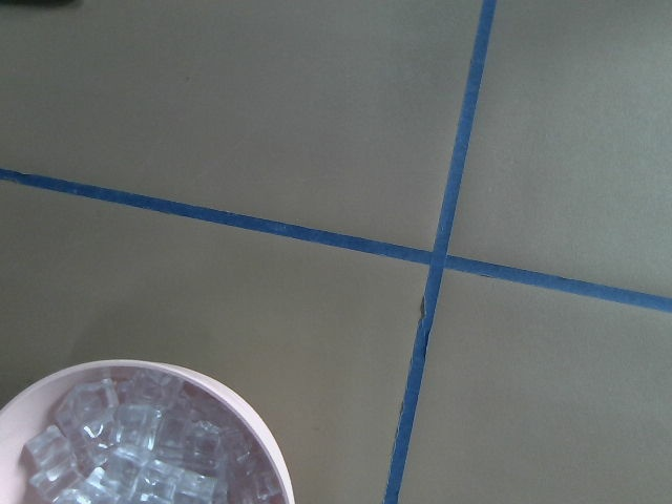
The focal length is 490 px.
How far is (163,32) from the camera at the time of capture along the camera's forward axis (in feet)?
1.277

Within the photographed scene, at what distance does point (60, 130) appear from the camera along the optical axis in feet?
1.282

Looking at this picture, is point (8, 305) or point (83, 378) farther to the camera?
point (8, 305)

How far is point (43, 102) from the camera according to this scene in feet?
1.292

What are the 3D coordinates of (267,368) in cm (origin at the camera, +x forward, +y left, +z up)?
(36.3, 5.2, -8.8)

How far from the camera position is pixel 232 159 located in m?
0.377

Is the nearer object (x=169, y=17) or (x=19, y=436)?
(x=19, y=436)

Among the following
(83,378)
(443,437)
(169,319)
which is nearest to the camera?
(83,378)

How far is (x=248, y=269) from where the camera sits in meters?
0.370

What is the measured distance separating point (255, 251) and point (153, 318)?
94mm

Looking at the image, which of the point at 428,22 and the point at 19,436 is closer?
the point at 19,436

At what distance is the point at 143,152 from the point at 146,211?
4.7 centimetres

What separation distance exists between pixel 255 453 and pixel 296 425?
0.054 m

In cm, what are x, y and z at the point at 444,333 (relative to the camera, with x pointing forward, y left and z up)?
(35.5, -7.8, -6.1)

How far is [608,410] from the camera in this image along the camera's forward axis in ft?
1.121

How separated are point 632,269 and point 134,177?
0.379m

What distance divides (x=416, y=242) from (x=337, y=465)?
17.4cm

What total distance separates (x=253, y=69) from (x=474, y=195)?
19.6 centimetres

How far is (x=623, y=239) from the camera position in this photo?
1.143 feet

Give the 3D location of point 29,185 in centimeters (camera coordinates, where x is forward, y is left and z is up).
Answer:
(39.0, 24.7, 5.2)

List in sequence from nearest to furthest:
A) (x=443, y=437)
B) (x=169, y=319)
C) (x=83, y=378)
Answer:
(x=83, y=378), (x=443, y=437), (x=169, y=319)

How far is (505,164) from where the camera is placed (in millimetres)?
359

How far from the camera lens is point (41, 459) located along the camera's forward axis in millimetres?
313
